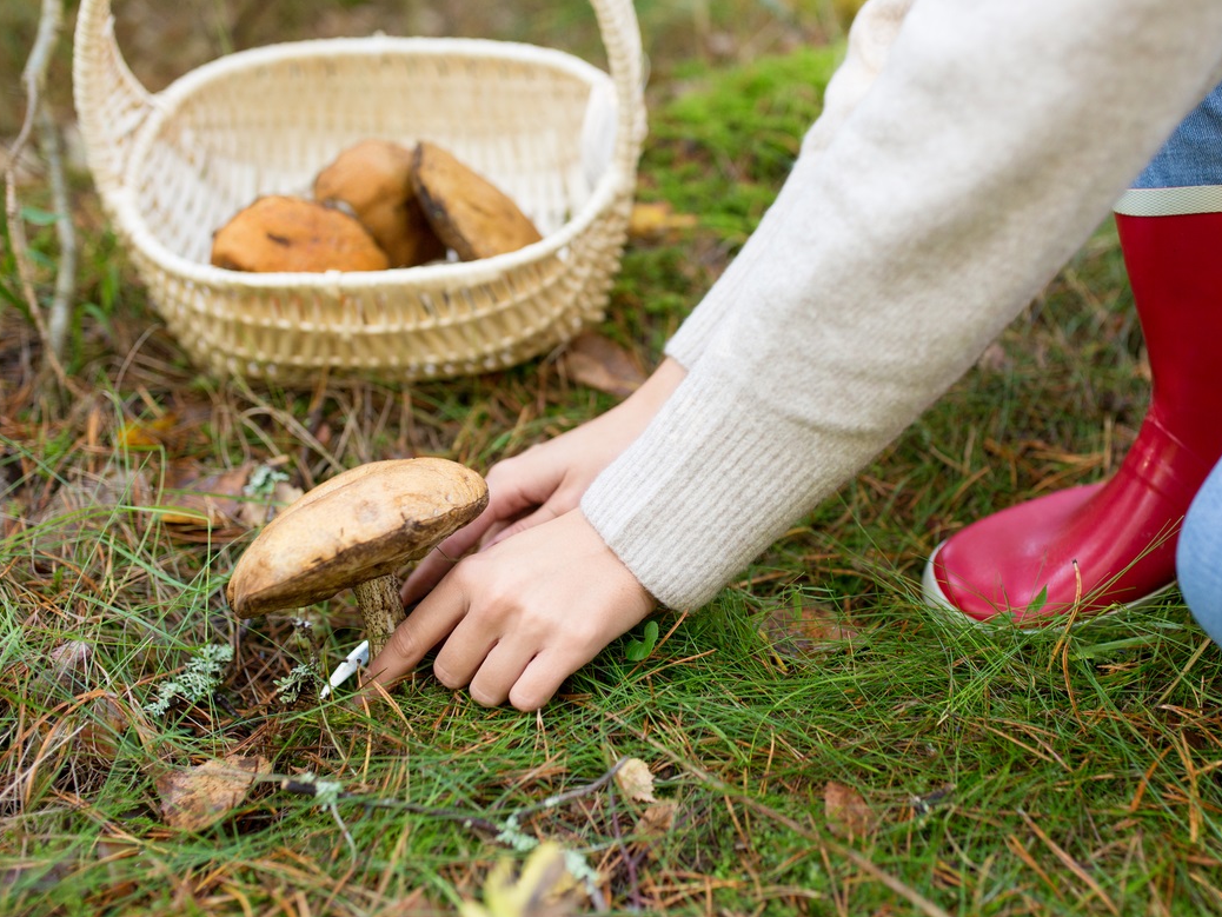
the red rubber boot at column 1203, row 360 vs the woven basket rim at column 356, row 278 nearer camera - The red rubber boot
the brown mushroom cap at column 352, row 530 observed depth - 0.576 metres
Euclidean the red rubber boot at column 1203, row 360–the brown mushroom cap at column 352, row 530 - 0.397 metres
